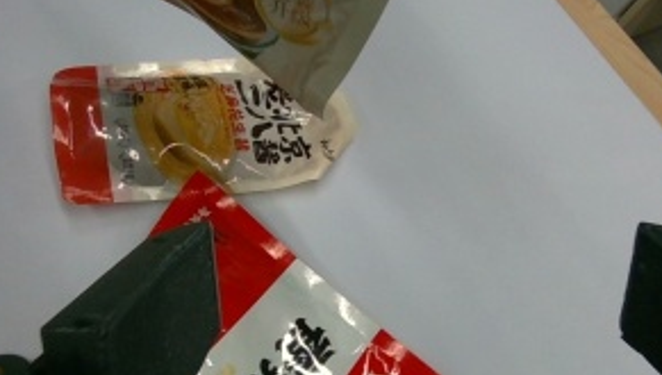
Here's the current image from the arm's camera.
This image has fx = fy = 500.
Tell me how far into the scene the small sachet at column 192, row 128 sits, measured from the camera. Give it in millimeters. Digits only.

272

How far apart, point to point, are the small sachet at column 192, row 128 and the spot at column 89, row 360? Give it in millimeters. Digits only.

221

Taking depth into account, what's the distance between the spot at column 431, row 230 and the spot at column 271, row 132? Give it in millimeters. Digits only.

110

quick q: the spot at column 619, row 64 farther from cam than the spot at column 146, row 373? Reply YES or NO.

YES

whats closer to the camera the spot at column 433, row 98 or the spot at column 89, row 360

spot at column 89, row 360

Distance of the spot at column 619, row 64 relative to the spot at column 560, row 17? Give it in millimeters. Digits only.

79

